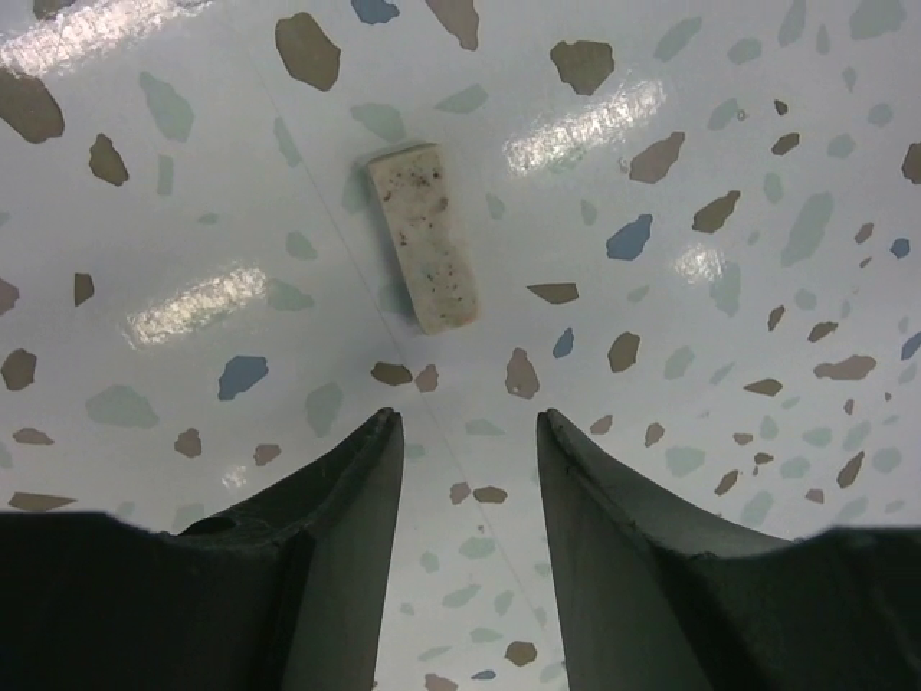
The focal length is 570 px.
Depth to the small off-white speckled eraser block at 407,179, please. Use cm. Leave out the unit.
15.6
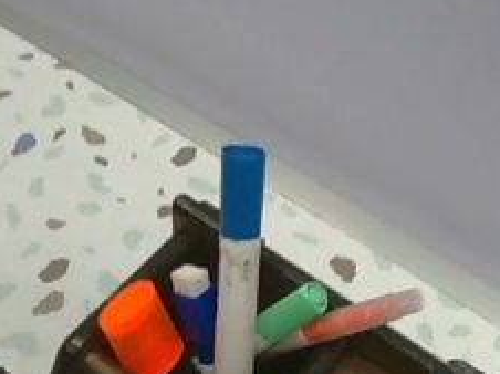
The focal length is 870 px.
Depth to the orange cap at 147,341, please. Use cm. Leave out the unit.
32.3
